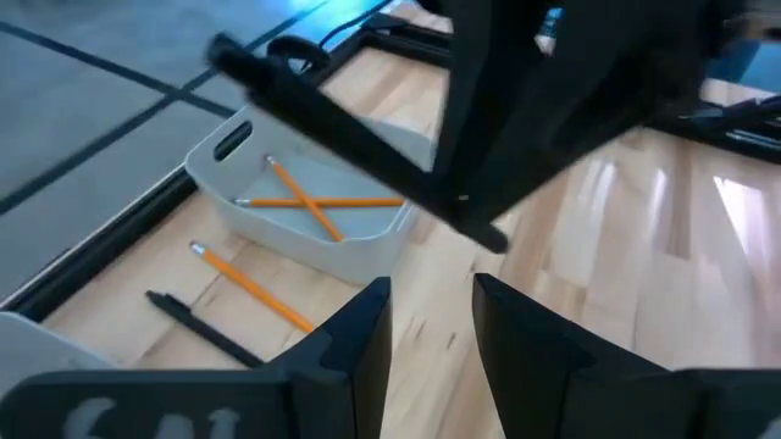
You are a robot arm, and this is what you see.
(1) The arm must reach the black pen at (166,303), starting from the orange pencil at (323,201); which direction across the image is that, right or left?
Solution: Left.
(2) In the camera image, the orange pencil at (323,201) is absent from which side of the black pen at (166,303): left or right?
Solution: Left.
